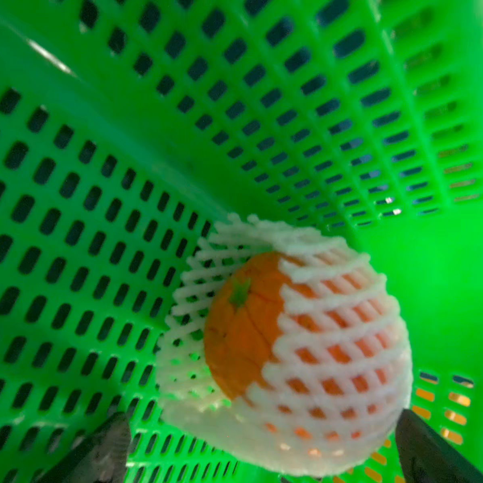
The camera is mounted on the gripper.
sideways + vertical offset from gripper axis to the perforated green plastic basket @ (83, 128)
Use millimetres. left 55 millimetres / up 83 millimetres
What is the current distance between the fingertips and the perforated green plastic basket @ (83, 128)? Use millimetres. ~104 millimetres
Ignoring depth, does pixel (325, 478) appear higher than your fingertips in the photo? no
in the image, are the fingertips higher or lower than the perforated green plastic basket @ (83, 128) lower
